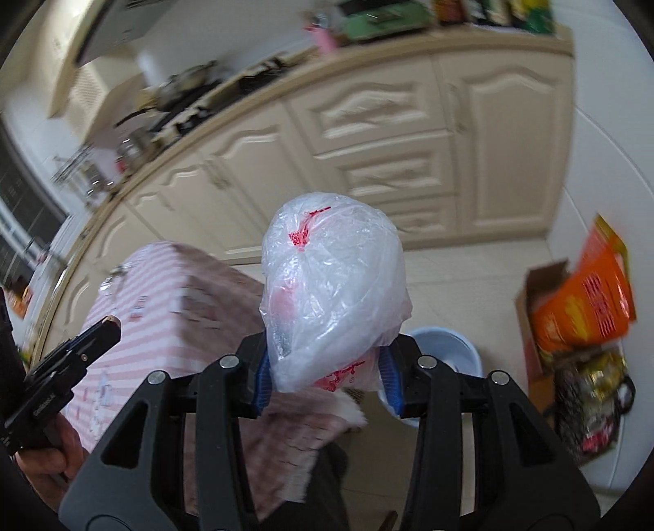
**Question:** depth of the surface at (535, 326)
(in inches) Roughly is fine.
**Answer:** 21 in

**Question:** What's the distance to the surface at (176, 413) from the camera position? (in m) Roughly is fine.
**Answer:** 0.06 m

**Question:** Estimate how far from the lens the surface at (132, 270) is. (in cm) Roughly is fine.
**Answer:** 40 cm

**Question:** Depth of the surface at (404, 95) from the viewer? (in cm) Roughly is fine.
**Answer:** 52 cm

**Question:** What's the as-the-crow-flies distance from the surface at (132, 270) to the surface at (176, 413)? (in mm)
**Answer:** 493 mm

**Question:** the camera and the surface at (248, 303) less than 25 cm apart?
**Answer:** No

